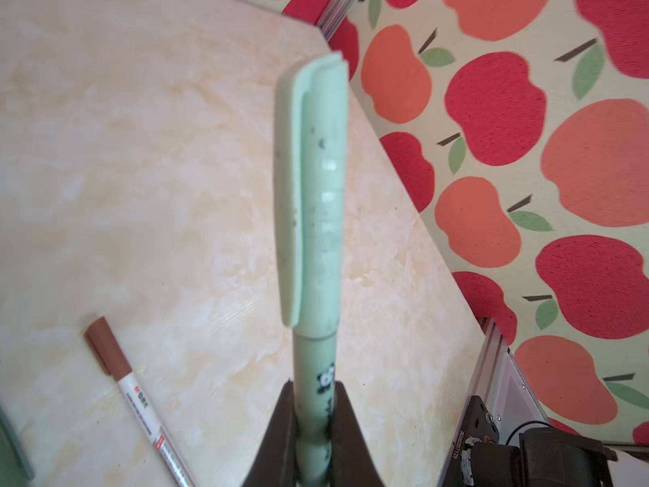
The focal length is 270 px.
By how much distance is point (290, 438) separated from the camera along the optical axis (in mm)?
69

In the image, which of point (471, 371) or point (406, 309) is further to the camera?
point (471, 371)

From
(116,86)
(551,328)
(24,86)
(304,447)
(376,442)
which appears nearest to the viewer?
(304,447)

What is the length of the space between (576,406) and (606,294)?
0.241 meters

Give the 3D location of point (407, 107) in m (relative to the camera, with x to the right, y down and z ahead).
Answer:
(0.177, -0.276, 0.593)

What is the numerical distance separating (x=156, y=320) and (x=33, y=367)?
71mm

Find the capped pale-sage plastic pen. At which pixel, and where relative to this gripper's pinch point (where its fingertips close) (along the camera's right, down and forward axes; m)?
(312, 354), offset (0.002, -0.023, -0.027)

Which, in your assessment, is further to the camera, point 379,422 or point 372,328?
point 372,328

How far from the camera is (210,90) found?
0.332 metres

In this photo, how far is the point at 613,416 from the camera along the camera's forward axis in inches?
21.70

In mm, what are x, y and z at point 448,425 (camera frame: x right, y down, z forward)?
(176, 243, 403)

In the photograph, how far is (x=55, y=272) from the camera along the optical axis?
7.27 inches

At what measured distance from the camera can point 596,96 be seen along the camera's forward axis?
1.407 feet

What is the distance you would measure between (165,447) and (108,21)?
0.385 meters

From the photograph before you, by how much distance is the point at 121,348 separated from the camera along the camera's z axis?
196 mm

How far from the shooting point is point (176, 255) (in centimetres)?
24.1

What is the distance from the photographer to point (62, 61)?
232mm

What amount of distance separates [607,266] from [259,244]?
57.7cm
